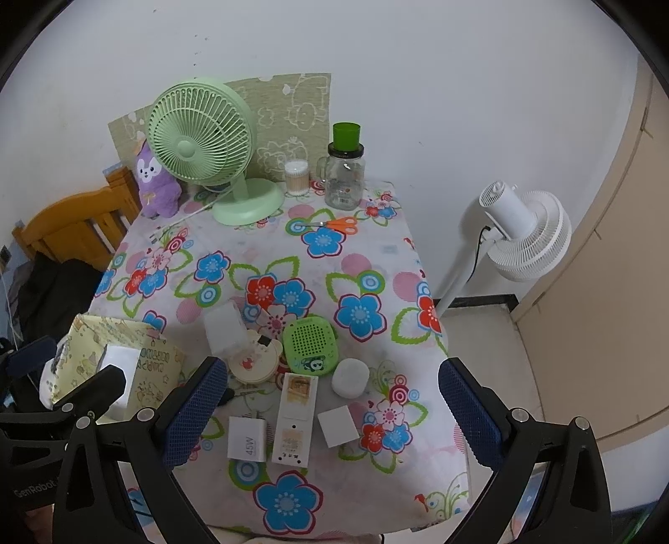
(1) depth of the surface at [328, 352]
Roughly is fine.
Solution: 348 millimeters.
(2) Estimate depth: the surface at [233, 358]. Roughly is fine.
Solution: 337 millimeters.
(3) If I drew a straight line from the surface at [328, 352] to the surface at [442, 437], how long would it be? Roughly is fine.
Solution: 200 millimeters.
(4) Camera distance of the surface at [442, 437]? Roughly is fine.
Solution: 279 millimeters.
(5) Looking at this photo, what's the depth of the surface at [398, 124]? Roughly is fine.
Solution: 516 millimeters.
